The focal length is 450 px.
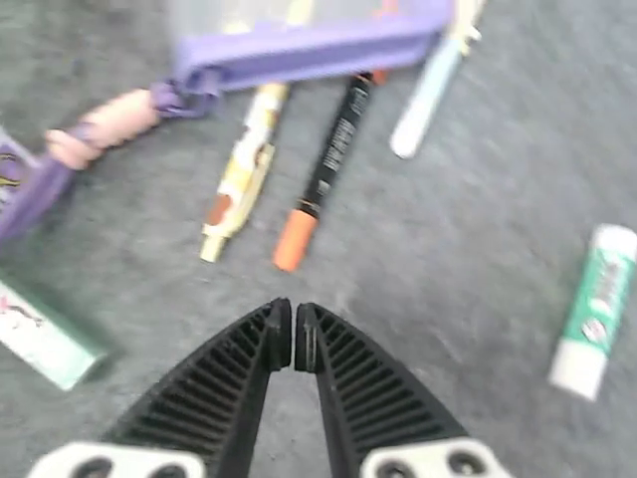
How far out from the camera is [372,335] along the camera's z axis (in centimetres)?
20.5

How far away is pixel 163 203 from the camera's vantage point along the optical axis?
195mm

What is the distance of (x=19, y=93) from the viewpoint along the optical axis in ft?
0.619

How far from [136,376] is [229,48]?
0.137 metres

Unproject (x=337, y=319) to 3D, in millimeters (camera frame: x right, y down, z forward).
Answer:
(3, 22, 123)

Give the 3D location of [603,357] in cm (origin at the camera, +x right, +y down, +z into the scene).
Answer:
(12.8, 5.4, 20.9)

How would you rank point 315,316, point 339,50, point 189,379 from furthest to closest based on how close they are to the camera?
1. point 339,50
2. point 315,316
3. point 189,379

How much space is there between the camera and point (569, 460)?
8.45 inches

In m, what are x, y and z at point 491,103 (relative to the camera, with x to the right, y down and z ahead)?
(0.085, -0.071, 0.234)

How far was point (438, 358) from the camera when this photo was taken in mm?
210

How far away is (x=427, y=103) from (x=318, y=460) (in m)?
0.173

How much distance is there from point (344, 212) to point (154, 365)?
4.14 inches

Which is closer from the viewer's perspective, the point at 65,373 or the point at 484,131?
the point at 65,373

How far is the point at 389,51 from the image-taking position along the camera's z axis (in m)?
0.213

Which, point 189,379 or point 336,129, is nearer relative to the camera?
point 189,379

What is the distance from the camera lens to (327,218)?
0.209 meters

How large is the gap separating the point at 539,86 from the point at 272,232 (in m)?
0.164

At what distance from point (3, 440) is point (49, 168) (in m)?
0.106

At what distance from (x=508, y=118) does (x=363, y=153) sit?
0.082 m

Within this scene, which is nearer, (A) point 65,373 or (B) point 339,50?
(A) point 65,373

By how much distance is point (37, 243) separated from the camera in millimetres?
183

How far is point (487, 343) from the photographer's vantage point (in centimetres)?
21.5

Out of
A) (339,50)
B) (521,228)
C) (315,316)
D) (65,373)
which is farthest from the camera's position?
(521,228)
